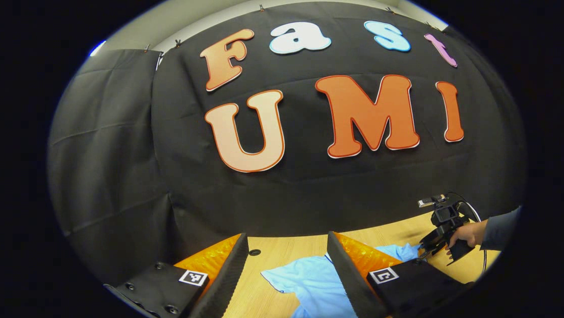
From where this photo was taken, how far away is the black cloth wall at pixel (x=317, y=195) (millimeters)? roughly 604mm
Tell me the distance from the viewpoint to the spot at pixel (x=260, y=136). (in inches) roughly 23.4in
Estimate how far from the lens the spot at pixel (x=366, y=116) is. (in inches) roughly 18.7in
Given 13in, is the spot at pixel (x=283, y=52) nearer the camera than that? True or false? false
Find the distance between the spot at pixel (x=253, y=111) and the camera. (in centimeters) roughly 58.6cm
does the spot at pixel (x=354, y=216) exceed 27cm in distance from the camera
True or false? true
